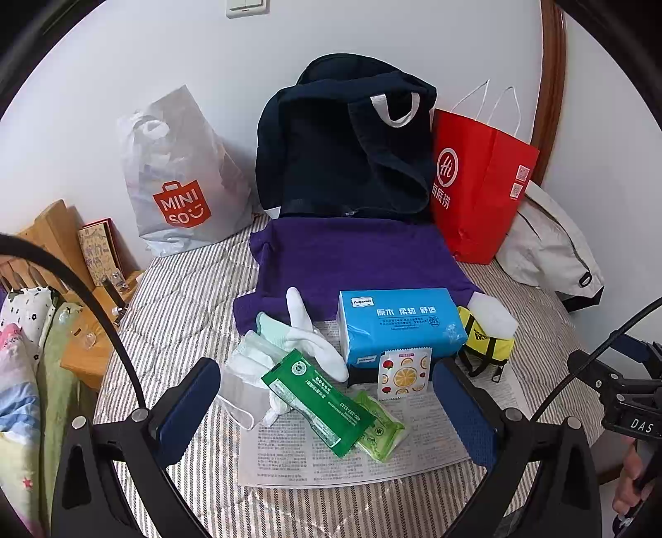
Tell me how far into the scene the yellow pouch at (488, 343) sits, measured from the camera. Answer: approximately 30.8 cm
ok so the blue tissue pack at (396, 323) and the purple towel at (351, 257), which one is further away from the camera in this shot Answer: the purple towel
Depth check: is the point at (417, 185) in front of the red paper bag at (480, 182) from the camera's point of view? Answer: nope
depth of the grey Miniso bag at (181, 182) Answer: approximately 32.7 cm
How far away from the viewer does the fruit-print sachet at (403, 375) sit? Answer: approximately 27.3 cm
